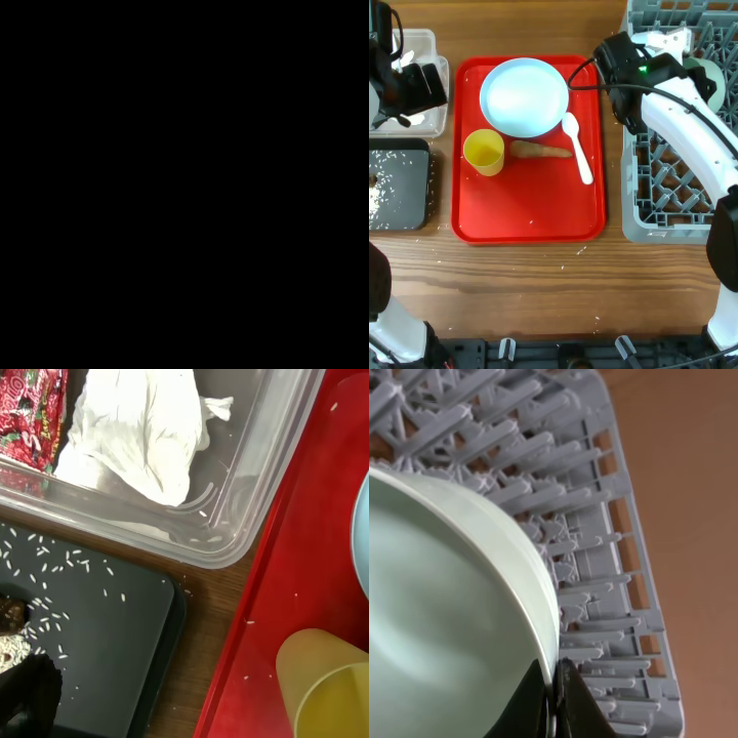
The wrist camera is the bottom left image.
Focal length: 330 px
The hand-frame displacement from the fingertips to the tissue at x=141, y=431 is 5.1cm to the left, 4.9cm up and 16.2cm forward.
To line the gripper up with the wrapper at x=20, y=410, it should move 13.2cm to the left and 6.2cm up.
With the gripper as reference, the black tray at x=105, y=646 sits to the left.
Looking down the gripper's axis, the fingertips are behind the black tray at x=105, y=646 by 13.2cm.
